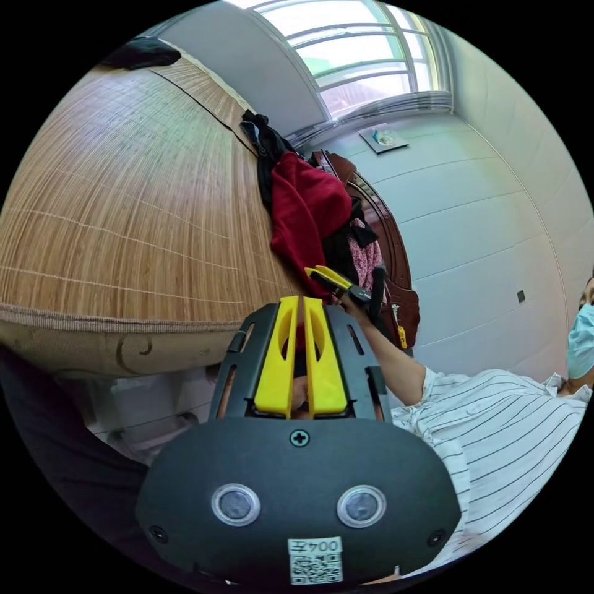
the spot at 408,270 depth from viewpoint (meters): 1.237
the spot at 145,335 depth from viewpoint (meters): 0.143
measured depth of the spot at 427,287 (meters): 1.227
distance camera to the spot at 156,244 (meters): 0.174
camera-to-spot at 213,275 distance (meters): 0.255
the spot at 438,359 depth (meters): 1.125
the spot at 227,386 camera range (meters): 0.068
